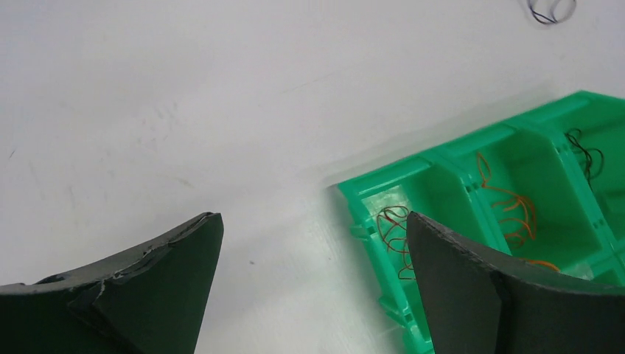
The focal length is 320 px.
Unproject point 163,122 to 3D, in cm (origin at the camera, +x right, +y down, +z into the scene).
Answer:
(-18.1, -6.7, 37.6)

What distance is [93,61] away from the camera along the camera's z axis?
0.38 meters

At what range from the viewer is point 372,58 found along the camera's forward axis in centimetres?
42.1

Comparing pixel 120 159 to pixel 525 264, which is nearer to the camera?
pixel 525 264

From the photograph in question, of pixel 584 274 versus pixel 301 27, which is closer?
pixel 584 274

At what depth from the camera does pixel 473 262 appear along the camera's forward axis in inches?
3.40

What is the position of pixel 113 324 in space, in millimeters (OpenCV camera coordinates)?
(-45, 32, 71)

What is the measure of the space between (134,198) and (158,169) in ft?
0.13

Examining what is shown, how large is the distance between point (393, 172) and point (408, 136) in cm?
8.1

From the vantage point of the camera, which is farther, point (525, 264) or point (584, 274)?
point (584, 274)

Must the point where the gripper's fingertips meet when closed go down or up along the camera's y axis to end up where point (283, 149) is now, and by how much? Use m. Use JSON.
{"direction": "up", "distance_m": 0.055}

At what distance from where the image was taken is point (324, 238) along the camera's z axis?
0.38 m

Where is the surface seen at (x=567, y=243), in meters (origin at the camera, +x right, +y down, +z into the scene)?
(0.293, 0.074, 0.370)

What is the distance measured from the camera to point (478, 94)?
0.43 m

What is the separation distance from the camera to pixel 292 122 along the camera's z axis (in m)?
0.40

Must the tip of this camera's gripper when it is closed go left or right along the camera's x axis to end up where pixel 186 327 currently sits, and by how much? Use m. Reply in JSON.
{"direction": "left", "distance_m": 0.043}

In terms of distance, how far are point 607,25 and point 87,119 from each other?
2.398ft

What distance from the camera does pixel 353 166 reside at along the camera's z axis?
15.56 inches

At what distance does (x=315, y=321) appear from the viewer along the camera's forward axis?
0.36 meters

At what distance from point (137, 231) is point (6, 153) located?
0.553 ft

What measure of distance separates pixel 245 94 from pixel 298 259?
0.21 meters

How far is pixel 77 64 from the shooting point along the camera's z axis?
0.37m

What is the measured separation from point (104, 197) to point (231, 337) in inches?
8.31

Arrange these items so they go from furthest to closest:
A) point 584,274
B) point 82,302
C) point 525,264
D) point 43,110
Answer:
point 43,110
point 584,274
point 525,264
point 82,302

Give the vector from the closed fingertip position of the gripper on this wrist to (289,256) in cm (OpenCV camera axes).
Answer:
(-3.0, 7.0, 22.0)

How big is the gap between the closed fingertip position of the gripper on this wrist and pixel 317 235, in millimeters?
233

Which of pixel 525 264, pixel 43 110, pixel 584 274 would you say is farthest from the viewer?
pixel 43 110
